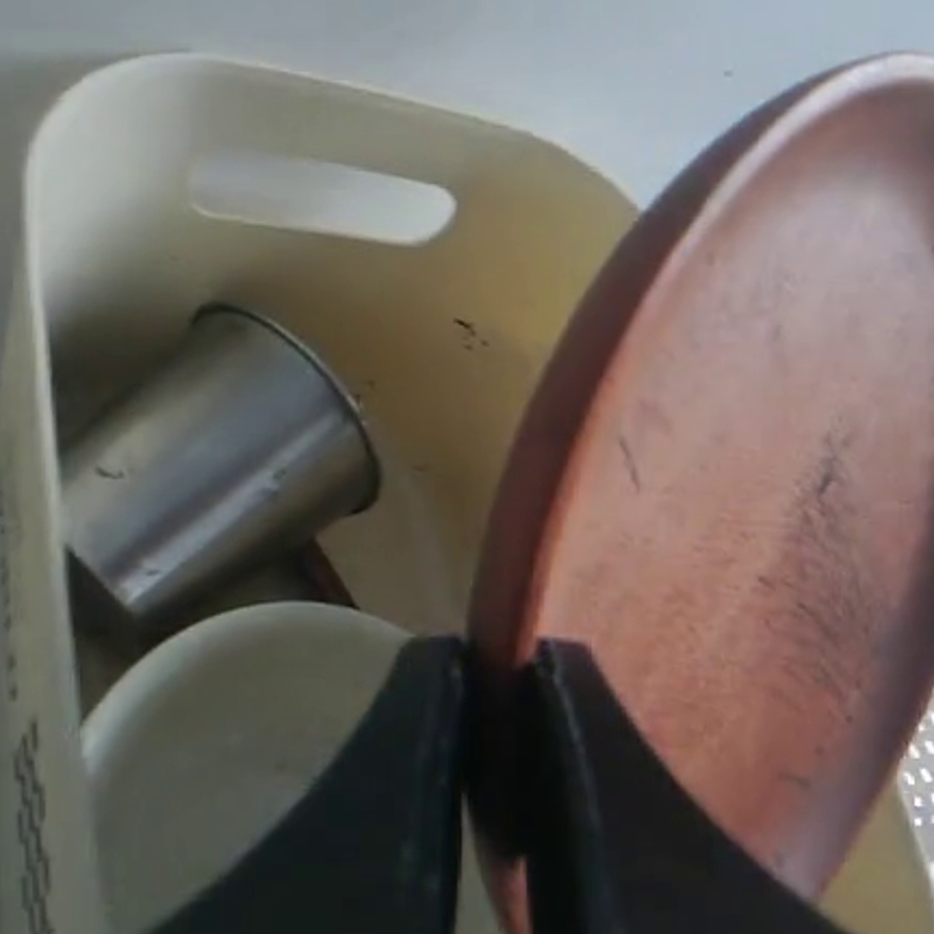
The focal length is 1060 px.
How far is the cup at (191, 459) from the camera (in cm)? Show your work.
True size ≈ 5.6 cm
Edges: (148, 385), (252, 562)
Size in pixels = √((252 − 148)² + (562 − 385)²) = 205 px
Distance from the camera = focal length × true size ÷ size in pixels = 1060 × 5.6 ÷ 205 = 29.0 cm
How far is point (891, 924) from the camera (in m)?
0.241
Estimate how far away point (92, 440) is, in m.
0.284
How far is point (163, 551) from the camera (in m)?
0.276
